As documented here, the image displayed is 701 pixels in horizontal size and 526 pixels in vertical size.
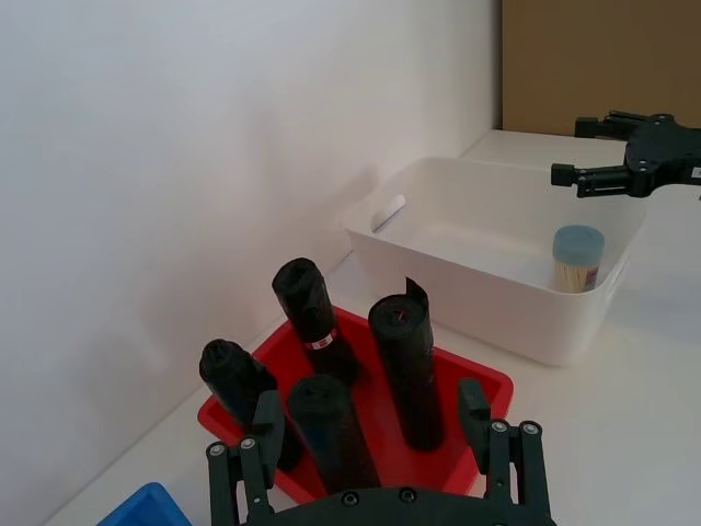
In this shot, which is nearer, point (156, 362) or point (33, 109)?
point (33, 109)

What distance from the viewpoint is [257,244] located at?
53.8cm

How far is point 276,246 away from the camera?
1.845 feet

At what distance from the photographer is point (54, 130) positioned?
0.35m

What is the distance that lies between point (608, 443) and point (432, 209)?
379 millimetres

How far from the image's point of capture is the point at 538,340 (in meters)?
0.42

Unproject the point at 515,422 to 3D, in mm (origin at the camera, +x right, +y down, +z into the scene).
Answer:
(155, 157, 408)

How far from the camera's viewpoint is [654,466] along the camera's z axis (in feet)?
1.17

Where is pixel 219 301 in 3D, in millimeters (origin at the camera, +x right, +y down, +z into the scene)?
(-159, 54, 518)

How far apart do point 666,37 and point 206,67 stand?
0.69 metres

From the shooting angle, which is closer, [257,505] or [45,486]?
[257,505]

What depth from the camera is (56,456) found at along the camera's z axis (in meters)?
0.42

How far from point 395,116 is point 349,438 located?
52.2cm

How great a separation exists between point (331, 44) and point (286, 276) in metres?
0.32

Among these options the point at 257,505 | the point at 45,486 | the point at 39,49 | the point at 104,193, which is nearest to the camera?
the point at 257,505

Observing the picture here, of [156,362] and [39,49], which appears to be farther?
[156,362]

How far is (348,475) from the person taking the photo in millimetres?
301

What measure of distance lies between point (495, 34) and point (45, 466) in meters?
0.96

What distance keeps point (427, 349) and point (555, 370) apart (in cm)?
19.7

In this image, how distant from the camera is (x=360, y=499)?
5.30 inches

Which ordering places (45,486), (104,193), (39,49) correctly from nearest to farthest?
1. (39,49)
2. (104,193)
3. (45,486)

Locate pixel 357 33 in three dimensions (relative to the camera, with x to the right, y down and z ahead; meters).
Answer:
(0.007, -0.295, 0.567)

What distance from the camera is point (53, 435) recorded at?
1.344 ft
